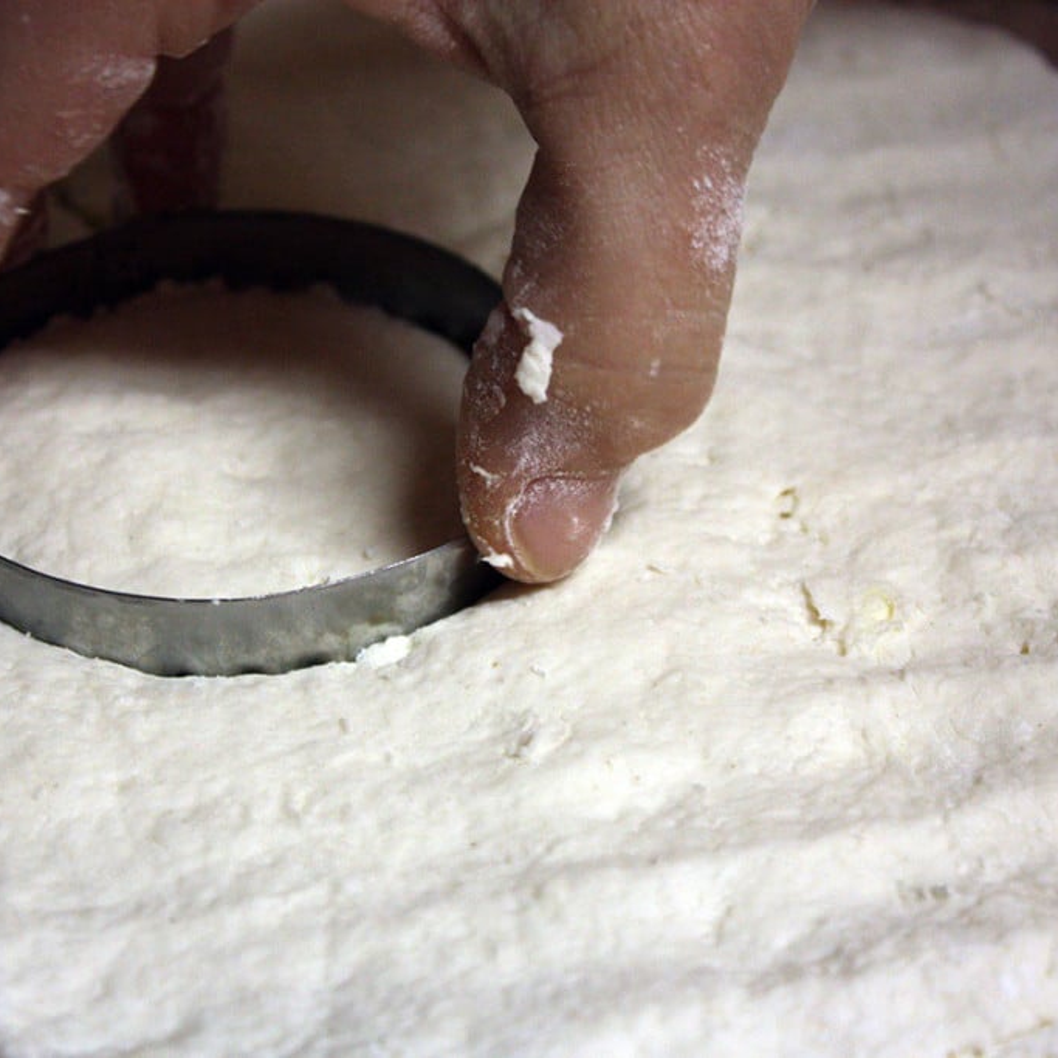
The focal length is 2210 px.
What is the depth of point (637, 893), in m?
0.224
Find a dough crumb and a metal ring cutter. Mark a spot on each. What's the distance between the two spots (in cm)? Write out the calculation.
Dough crumb: pixel (536, 353), depth ≈ 23.8 cm
Metal ring cutter: pixel (239, 617), depth ≈ 24.4 cm
Difference in the image plane ≈ 4.3 cm
Depth difference = 24.4 - 23.8 = 0.6 cm
Straight-line distance = √(difference in the image plane² + depth difference²) = √(4.3² + 0.6²) = 4.3 cm
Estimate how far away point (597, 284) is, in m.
0.234
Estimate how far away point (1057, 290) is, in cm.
30.5
